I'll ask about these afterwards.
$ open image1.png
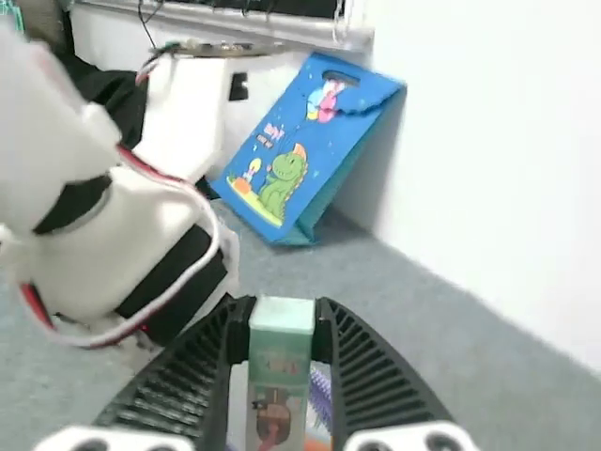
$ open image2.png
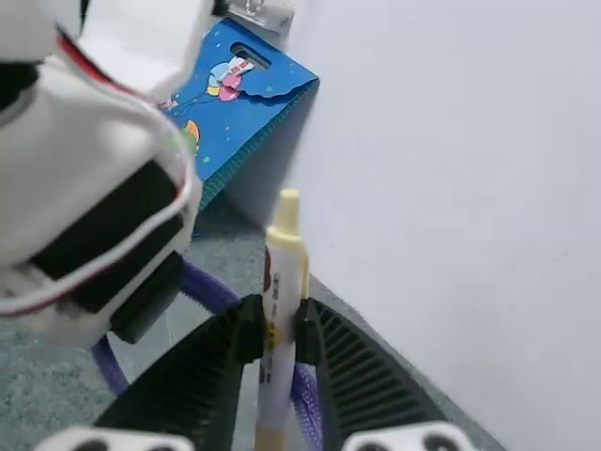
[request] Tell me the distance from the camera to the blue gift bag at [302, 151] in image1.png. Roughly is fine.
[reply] Roughly 609mm.
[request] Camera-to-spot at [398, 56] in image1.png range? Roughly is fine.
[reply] Looks like 571mm.
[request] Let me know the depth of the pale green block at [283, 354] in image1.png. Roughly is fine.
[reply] That's 117mm.
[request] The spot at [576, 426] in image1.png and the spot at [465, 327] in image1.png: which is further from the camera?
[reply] The spot at [465, 327] in image1.png is further away.
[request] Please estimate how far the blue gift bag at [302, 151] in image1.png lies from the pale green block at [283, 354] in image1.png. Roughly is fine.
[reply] roughly 513mm
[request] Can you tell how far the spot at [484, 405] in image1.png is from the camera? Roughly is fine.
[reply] It's 365mm away.
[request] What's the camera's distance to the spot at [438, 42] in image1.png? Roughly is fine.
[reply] Its depth is about 520mm.
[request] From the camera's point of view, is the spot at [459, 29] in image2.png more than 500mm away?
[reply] No.
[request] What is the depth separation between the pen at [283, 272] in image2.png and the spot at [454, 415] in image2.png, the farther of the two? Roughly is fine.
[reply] Something like 286mm.
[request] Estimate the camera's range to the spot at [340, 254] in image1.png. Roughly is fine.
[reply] Looks like 564mm.
